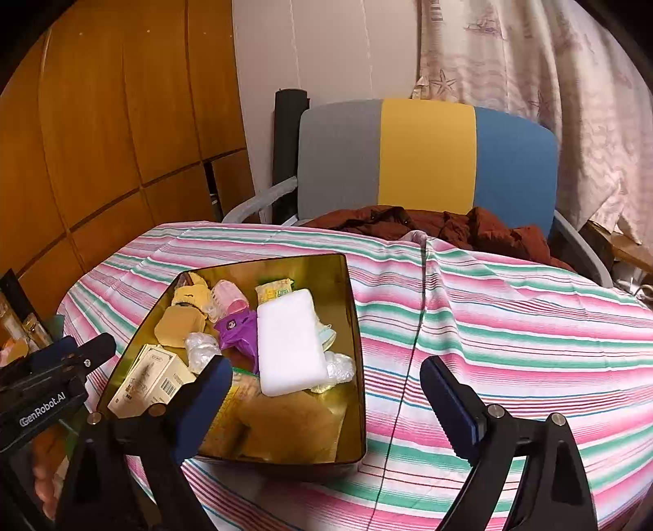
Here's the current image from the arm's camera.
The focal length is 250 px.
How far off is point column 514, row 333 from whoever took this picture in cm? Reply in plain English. Depth: 26.9cm.
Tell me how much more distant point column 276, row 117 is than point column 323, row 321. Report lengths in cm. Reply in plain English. Something like 72.1cm.
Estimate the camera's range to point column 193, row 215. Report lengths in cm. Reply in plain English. It's 109.7cm away.
